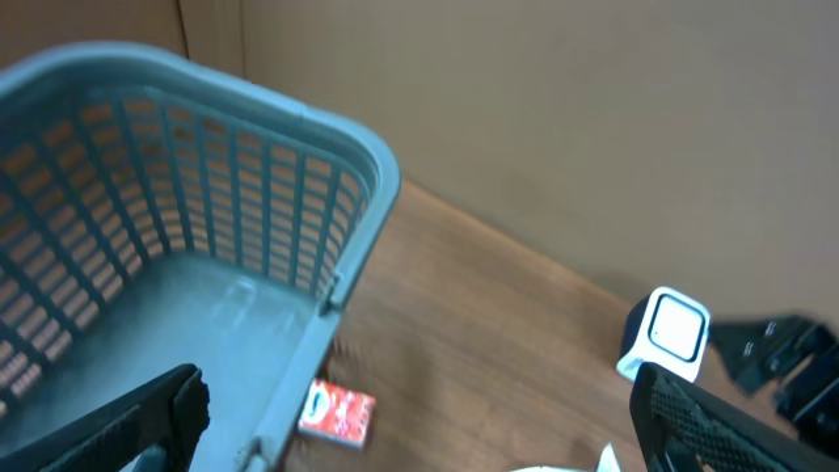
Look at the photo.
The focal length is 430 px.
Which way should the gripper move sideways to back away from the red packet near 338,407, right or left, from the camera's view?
Right.
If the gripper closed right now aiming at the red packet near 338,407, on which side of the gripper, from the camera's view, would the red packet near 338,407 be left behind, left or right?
Left.
